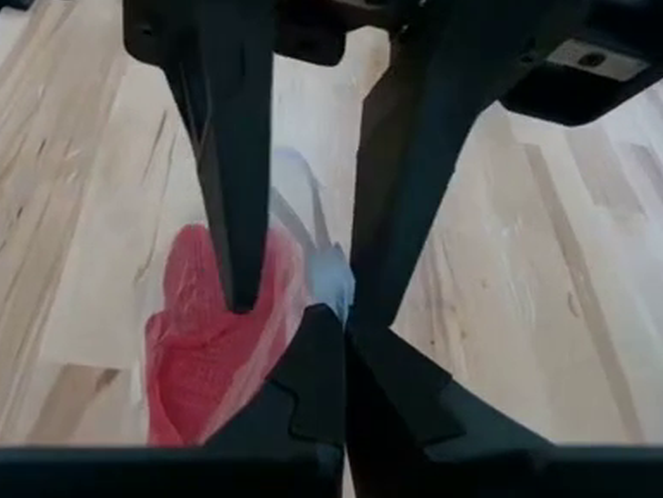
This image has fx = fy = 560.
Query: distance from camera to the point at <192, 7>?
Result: about 99 mm
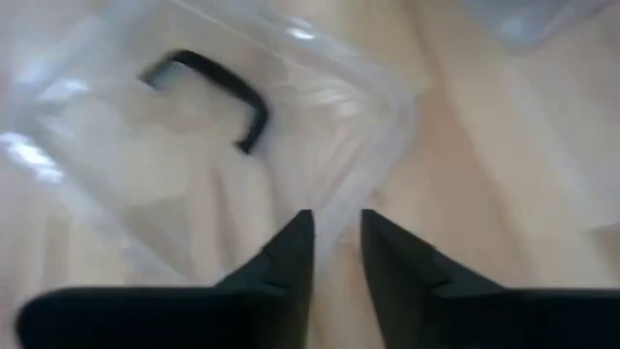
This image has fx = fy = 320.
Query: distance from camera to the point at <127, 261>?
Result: about 188 mm
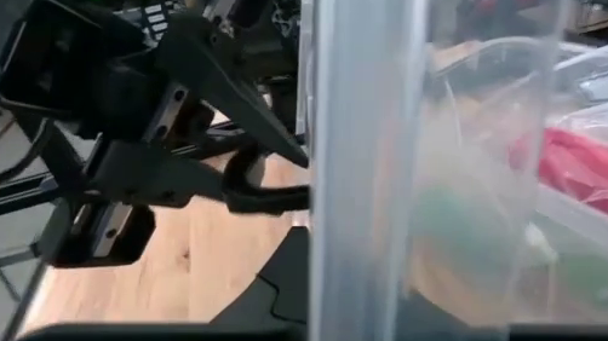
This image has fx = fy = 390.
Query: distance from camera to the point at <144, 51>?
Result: about 175 mm
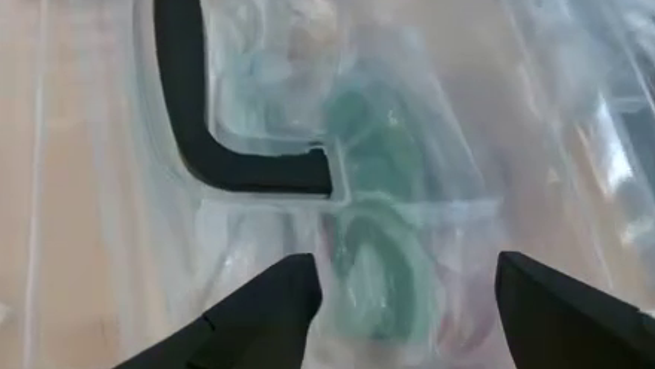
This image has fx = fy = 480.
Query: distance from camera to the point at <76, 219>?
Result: about 265 mm
